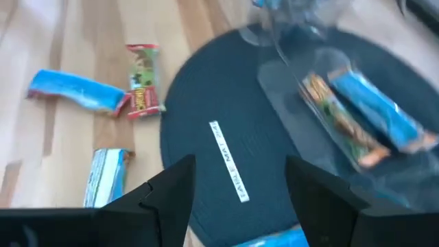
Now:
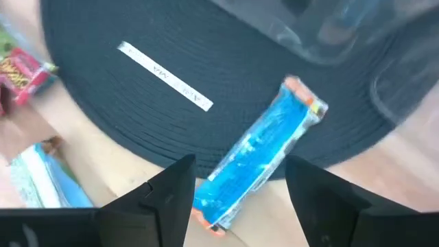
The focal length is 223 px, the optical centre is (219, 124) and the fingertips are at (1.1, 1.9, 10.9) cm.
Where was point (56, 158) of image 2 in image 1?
[125, 166]
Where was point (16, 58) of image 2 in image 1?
[147, 91]
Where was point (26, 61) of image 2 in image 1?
[151, 96]
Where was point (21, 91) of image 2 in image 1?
[135, 111]
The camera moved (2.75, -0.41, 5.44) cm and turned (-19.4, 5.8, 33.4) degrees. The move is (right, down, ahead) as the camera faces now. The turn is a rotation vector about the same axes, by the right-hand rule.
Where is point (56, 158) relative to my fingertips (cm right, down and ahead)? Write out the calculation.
Same point in image 1: (125, 166)
Lens distortion: small
Corrected for the turn = (125, 166) rotated by (19.4, -5.8, -33.4) degrees = (121, 145)
Parallax in x = 121 - 56 = 65 px
Pixels from centre = 121 - 219 = -98 px
Depth = (focal length * move right - pixels from centre * move ahead) / parallax = (223 * 2.75 - (-98) * 5.44) / 65 = (613.25 - (-533.12)) / 65 = 1146.37 / 65 = 17.6 cm
Right of the camera ~ -13.0 cm
Down from the camera ~ 2.7 cm
Offset = (right, down, depth) - fingertips = (-13.0, 2.7, 17.6) - (1.1, 1.9, 10.9) = (-14.1, 0.8, 6.7) cm
Between the fingers? no
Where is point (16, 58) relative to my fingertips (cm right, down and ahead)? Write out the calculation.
Same point in image 1: (147, 91)
Lens distortion: small
Corrected for the turn = (147, 91) rotated by (19.4, -5.8, -33.4) degrees = (85, 69)
Parallax in x = 85 - 16 = 69 px
Pixels from centre = 85 - 219 = -134 px
Depth = (focal length * move right - pixels from centre * move ahead) / parallax = (223 * 2.75 - (-134) * 5.44) / 69 = (613.25 - (-728.96)) / 69 = 1342.21 / 69 = 19.5 cm
Right of the camera ~ -18.0 cm
Down from the camera ~ -5.8 cm
Offset = (right, down, depth) - fingertips = (-18.0, -5.8, 19.5) - (1.1, 1.9, 10.9) = (-19.1, -7.7, 8.6) cm
Between the fingers? no
